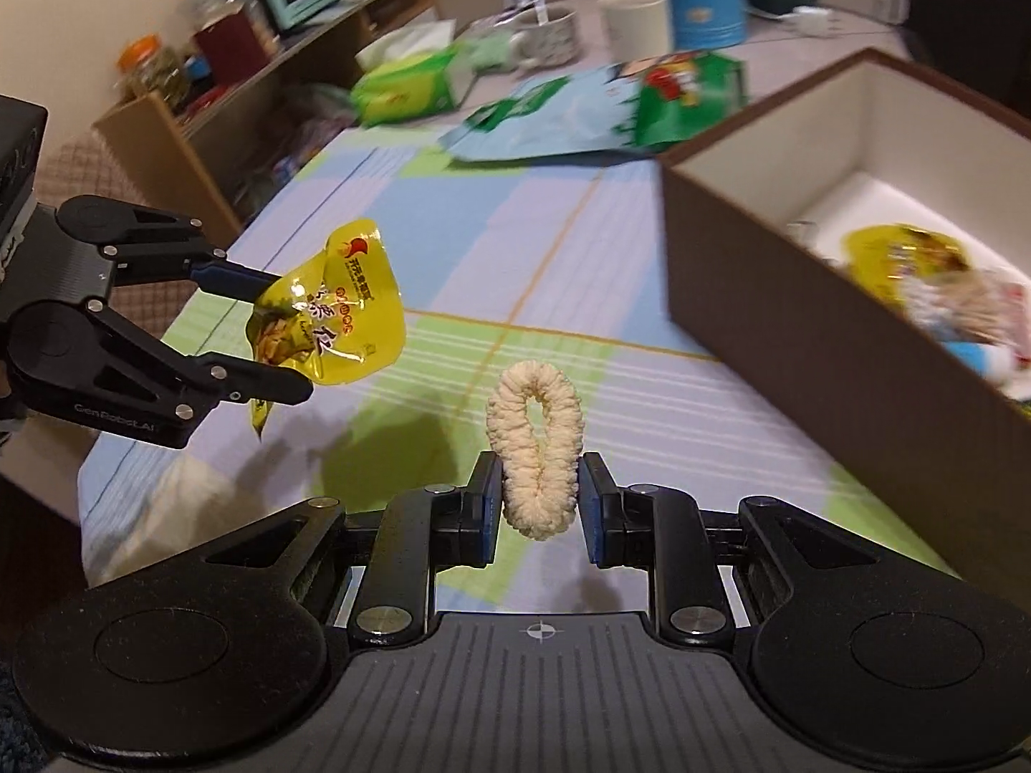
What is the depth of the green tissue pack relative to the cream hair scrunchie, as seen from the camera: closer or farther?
farther
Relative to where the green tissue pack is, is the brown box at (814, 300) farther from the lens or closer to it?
closer
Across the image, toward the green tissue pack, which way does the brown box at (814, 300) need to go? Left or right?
left
